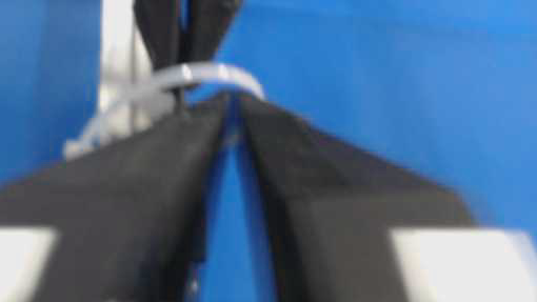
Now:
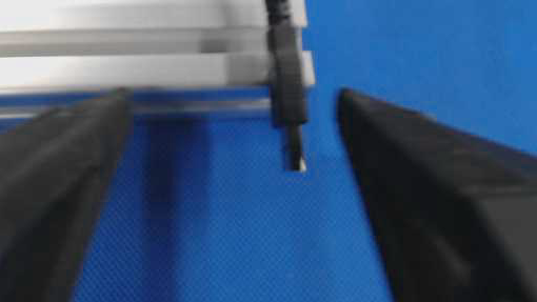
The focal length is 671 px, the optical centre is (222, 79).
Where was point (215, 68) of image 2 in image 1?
out of view
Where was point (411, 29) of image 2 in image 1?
out of view
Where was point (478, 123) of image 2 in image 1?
out of view
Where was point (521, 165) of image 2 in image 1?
on the gripper
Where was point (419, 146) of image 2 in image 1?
on the gripper
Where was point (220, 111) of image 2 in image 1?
out of view
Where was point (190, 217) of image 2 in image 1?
out of view
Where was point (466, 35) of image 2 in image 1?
out of view
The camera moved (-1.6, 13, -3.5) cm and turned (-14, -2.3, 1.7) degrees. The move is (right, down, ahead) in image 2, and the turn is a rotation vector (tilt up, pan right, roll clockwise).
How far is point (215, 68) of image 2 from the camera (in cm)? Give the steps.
Match in image 1: out of view, so can't triangulate
Depth by eye ≈ 19.7 cm
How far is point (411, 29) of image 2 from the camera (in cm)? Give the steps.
Match in image 1: out of view, so can't triangulate
Depth by eye ≈ 23.9 cm
